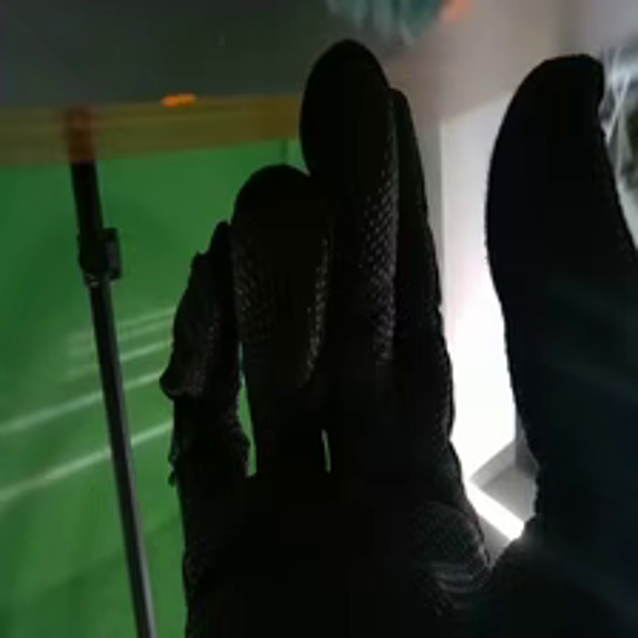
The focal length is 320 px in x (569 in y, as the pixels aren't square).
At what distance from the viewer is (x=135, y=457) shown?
3.733ft

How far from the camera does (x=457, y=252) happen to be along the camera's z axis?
232.4 cm

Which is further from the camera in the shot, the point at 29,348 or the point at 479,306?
the point at 479,306

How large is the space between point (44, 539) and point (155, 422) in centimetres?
37.2

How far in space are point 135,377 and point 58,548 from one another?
386 mm

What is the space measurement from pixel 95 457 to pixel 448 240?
213.9cm

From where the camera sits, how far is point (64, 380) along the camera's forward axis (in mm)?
1043

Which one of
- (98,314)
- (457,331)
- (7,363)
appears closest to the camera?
(98,314)

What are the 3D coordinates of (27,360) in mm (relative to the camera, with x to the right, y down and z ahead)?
(-920, 76, 994)

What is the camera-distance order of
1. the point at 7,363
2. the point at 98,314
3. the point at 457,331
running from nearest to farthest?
the point at 98,314, the point at 7,363, the point at 457,331

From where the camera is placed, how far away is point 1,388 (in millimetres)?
968

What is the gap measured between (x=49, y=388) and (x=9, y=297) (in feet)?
0.612

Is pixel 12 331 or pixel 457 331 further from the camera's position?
pixel 457 331

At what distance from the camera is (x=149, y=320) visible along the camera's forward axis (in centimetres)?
111.4

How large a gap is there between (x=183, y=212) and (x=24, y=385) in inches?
22.28

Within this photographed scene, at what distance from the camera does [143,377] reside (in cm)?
112.1

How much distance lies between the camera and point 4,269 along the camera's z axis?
961mm

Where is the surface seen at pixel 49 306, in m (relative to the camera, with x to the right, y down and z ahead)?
(-0.869, -0.019, 1.017)

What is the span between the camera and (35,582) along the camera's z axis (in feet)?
3.354

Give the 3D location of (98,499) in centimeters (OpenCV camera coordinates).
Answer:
(-77.4, 35.6, 110.3)

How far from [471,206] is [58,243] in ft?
7.688

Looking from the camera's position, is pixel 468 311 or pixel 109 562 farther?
pixel 468 311

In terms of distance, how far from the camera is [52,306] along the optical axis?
102.0 cm
